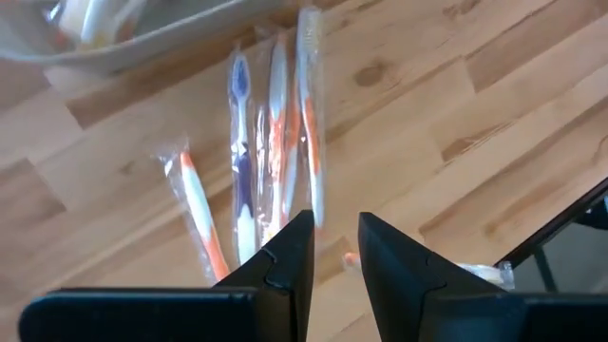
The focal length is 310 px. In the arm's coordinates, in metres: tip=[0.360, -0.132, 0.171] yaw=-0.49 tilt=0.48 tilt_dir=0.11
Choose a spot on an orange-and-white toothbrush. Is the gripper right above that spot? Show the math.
Orange-and-white toothbrush: pixel (193, 186)
Where the gripper would land: (246, 182)
Error right in the image ≈ -0.040 m
Error up in the image ≈ -0.001 m
Image right, in the arm's axes = (cos(yaw), sin(yaw)) = (cos(-0.49), sin(-0.49)) = (0.882, -0.471)
Image up, in the arm's axes = (-sin(yaw), cos(yaw)) = (0.471, 0.882)
Move = error right × image right + error up × image up = -0.040 × (0.882, -0.471) + (-0.001) × (0.471, 0.882) = (-0.036, 0.018) m
Goal = tip + move = (0.360, -0.132) + (-0.036, 0.018) = (0.324, -0.114) m
Distance to move = √((-0.036)² + 0.018²) = 0.040 m
Lined up (within 0.02 m)? 0.040 ≥ 0.02, so no
